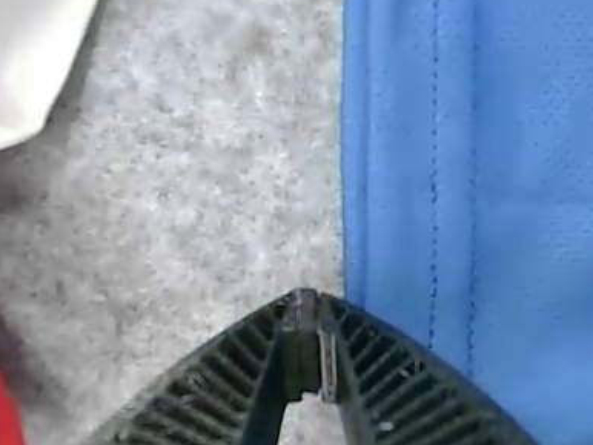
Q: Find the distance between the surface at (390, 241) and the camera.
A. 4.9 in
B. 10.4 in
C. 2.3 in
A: A. 4.9 in
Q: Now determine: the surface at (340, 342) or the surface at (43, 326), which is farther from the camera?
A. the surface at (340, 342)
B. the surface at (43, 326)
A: B. the surface at (43, 326)
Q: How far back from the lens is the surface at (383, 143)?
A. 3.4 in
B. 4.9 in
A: B. 4.9 in
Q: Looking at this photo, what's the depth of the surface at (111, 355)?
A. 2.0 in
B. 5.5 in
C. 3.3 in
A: B. 5.5 in
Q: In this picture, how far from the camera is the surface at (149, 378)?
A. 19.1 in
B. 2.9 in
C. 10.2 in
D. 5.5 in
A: D. 5.5 in
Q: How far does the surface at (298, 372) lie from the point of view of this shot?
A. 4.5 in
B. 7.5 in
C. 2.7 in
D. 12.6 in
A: A. 4.5 in
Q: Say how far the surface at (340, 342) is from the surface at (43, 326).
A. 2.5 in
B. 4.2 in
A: A. 2.5 in
